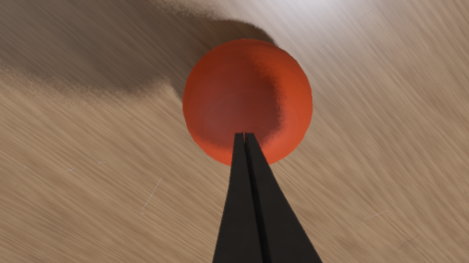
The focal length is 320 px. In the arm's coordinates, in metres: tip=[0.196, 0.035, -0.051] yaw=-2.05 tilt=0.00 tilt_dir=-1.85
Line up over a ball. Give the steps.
Ball: pixel (247, 99)
Where the gripper would land: (240, 124)
Offset right in the image ≈ 0.003 m
Offset up in the image ≈ 0.011 m
Image right, in the arm's axes = (cos(yaw), sin(yaw)) = (cos(-2.05), sin(-2.05)) = (-0.461, -0.887)
Image up, in the arm's axes = (-sin(yaw), cos(yaw)) = (0.887, -0.461)
Move = offset right * image right + offset up * image up = 0.003 * (-0.461, -0.887) + 0.011 * (0.887, -0.461) = (0.008, -0.008) m
Target = tip + move = (0.196, 0.035) + (0.008, -0.008) = (0.204, 0.027) m
Distance to move = sqrt(0.008^2 + (-0.008)^2) = 0.011 m
Lined up before the move (within 0.02 m)? 0.011 < 0.02, so yes
